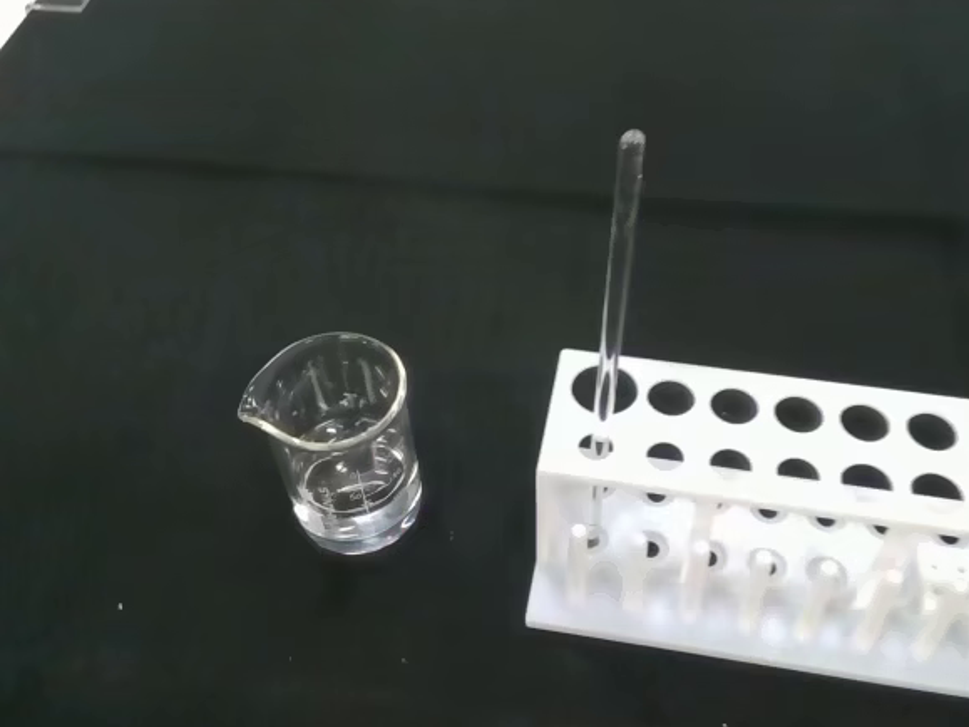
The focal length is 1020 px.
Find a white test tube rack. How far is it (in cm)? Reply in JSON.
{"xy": [916, 582], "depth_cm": 45.1}
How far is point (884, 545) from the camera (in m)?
0.44
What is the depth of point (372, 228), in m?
0.66
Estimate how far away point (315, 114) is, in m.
0.74
